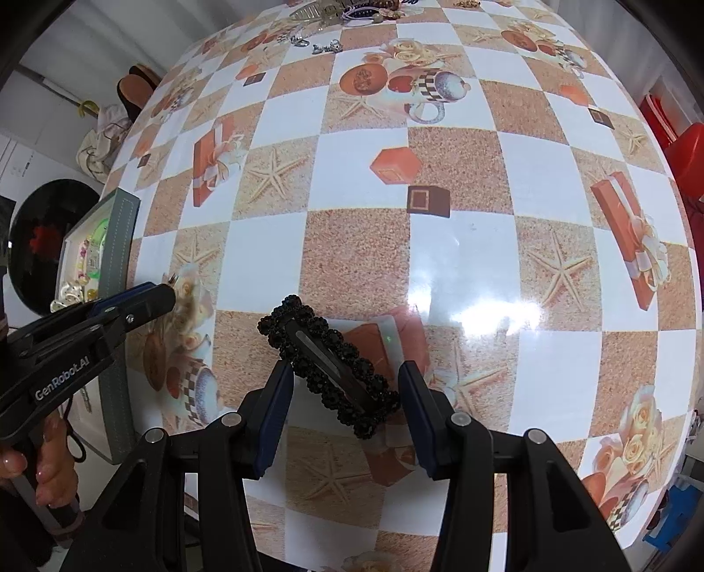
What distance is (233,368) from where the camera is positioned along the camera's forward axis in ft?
0.545

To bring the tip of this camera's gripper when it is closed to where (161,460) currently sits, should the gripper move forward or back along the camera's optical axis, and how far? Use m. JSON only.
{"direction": "back", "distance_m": 0.078}

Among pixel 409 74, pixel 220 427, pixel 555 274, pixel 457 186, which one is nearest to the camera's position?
pixel 220 427

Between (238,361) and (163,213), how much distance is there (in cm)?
17.3

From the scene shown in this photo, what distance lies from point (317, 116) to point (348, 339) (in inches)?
6.74

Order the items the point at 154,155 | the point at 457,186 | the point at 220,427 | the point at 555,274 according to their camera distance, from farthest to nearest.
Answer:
the point at 154,155
the point at 457,186
the point at 555,274
the point at 220,427

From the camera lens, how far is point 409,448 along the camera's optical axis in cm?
13.0

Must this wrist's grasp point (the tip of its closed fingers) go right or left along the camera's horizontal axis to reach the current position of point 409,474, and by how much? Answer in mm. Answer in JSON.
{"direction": "right", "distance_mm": 36}

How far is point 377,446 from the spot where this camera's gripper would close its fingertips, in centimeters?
4.9

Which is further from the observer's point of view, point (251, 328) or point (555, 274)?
point (251, 328)

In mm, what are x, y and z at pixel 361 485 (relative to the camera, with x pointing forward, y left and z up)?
(133, -10, -110)

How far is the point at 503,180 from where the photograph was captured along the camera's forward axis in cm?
13.5

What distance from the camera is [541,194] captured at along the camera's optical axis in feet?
0.416

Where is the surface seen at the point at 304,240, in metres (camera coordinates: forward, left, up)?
(0.164, 0.025, 0.037)

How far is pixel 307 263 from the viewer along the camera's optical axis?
16.1cm

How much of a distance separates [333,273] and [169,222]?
17.4 centimetres

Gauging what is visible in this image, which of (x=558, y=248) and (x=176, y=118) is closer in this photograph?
(x=558, y=248)

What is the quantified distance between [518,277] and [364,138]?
13.4cm

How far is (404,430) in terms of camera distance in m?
0.133

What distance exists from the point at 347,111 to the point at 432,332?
17.1 cm

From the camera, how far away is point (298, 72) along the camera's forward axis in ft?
0.645

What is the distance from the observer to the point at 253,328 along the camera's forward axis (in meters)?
0.165

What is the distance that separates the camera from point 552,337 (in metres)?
0.117

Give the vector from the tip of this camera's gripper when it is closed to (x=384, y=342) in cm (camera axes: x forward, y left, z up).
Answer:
(1.4, -2.0, 1.4)

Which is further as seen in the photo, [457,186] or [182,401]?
[182,401]

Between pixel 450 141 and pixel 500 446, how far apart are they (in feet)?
0.566

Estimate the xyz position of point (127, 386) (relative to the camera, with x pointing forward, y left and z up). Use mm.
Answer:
(199, 221, -88)
